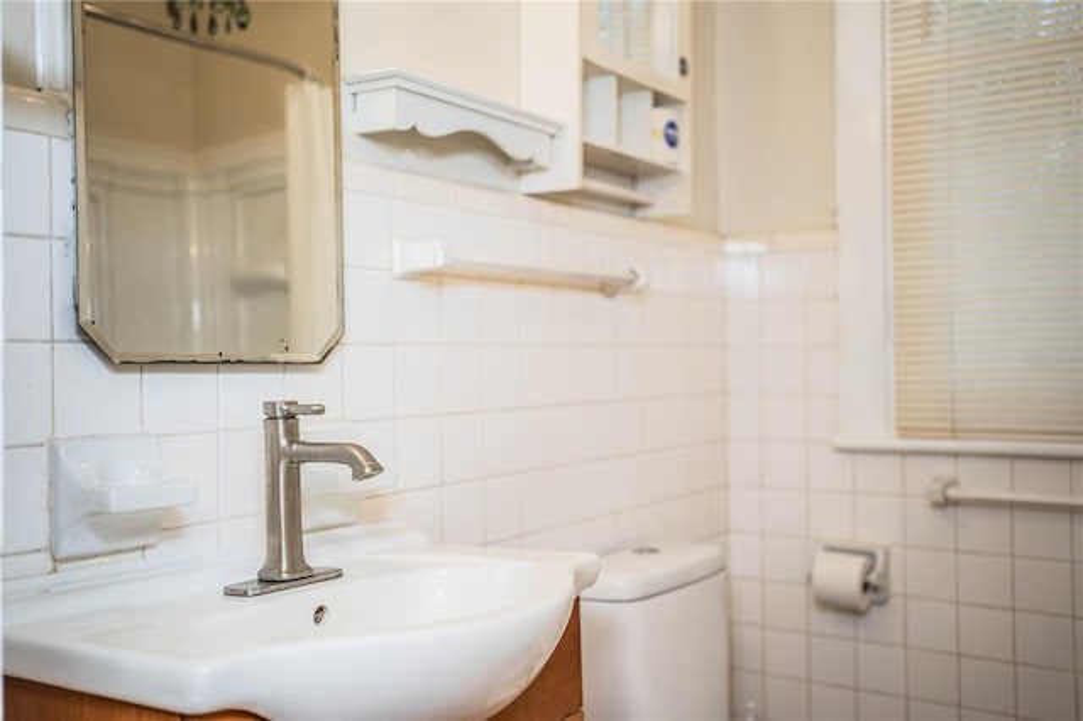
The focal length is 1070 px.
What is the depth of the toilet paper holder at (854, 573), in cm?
253.1
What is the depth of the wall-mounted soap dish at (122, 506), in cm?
125.7
